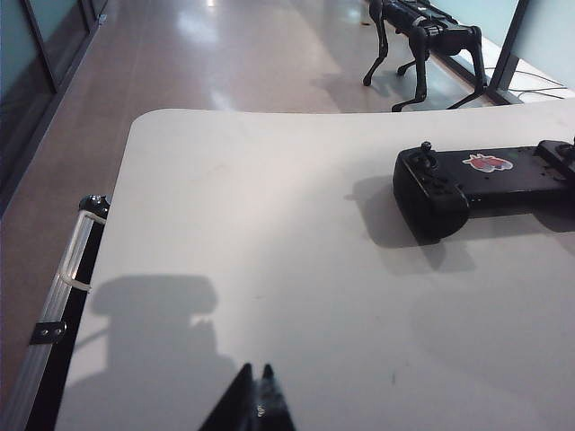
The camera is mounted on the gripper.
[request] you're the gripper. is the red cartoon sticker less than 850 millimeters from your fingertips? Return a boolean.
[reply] True
